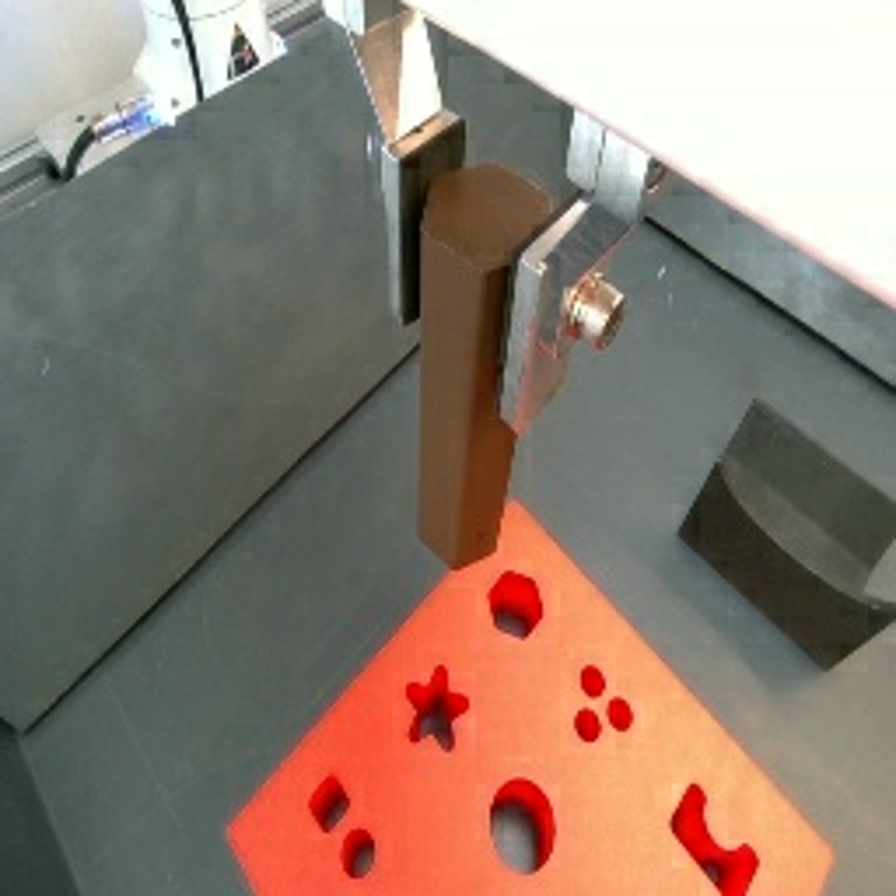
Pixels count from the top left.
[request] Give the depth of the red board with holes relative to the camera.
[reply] 310 millimetres
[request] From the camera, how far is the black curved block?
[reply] 412 millimetres
